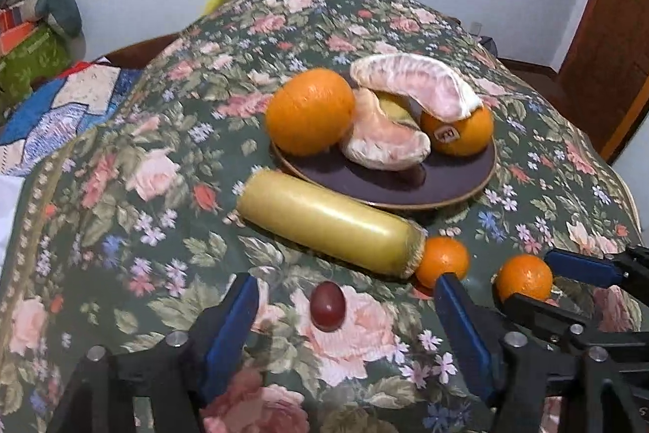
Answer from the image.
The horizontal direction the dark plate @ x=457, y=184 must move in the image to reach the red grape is left.
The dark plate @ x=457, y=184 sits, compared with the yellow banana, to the right in the photo.
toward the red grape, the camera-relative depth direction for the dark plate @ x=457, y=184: closer
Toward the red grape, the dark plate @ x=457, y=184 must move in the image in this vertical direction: down.
